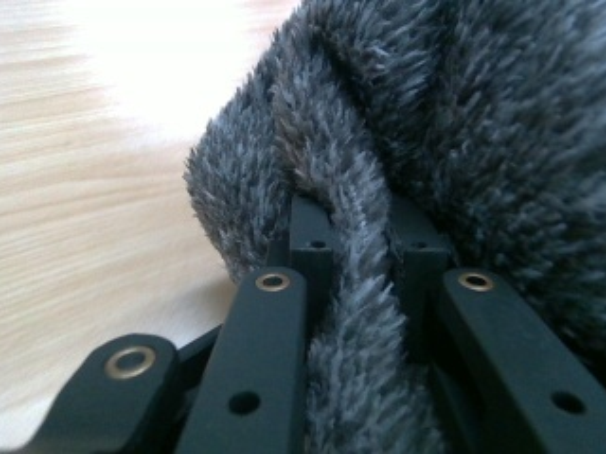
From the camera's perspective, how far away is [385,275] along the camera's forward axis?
87mm

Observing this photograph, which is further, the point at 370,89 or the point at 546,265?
the point at 370,89

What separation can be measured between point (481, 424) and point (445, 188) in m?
0.051

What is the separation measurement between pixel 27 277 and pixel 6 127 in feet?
0.306

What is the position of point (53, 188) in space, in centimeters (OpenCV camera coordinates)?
(-11.8, -1.8, 20.0)

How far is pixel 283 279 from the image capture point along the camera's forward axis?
79mm

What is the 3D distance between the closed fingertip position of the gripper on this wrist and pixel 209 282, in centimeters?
9.5

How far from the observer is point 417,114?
9.6 centimetres

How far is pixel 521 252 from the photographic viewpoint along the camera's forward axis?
78mm

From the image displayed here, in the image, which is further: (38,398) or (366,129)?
(38,398)

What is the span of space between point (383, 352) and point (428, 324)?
0.013 meters

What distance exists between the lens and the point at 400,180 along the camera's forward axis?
10.5cm

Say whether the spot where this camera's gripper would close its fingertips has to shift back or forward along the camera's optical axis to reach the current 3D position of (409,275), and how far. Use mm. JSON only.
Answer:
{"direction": "back", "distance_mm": 23}

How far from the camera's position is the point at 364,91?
0.098 metres

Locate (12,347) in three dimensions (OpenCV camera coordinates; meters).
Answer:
(-0.108, 0.045, 0.157)

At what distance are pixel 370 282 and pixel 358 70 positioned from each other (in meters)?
0.050

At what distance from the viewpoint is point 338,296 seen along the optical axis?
86 mm

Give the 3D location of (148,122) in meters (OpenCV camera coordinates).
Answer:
(-0.086, -0.059, 0.234)

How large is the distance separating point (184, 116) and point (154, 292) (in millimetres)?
112

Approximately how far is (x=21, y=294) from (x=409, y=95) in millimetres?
166

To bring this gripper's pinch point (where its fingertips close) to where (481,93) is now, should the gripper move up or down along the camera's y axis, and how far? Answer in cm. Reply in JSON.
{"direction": "up", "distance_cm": 2.2}

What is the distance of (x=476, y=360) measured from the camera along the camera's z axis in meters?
0.061

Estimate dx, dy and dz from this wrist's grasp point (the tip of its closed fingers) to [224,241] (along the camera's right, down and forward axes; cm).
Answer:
(-3.5, 0.9, 2.4)

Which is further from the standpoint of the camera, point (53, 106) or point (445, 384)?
point (53, 106)

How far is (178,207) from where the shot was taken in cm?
20.4

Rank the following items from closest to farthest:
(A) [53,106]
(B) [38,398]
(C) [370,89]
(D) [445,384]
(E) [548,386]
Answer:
(E) [548,386] < (D) [445,384] < (C) [370,89] < (B) [38,398] < (A) [53,106]

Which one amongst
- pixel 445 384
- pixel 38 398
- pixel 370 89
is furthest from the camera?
pixel 38 398
